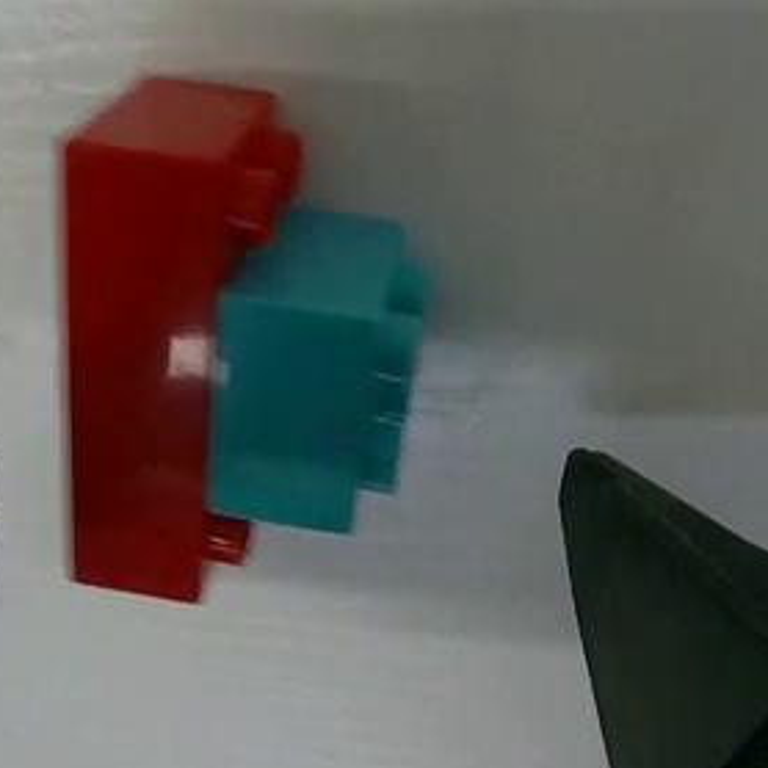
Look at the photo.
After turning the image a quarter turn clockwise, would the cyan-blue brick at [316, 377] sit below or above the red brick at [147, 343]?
Below.
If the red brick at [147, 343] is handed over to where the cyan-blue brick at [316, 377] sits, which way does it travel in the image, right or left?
Right.
